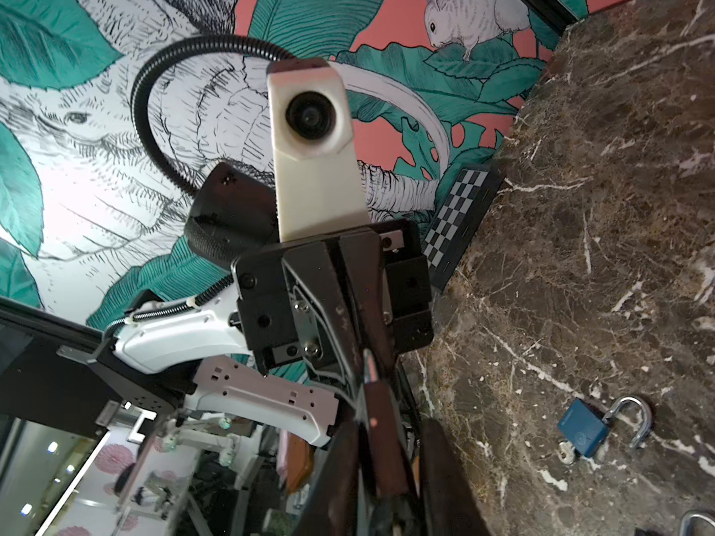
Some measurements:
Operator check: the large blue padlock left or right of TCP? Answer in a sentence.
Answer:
Pretty sure it's right.
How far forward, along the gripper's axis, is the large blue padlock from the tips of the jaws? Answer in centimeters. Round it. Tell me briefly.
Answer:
15 cm in the pointing direction.
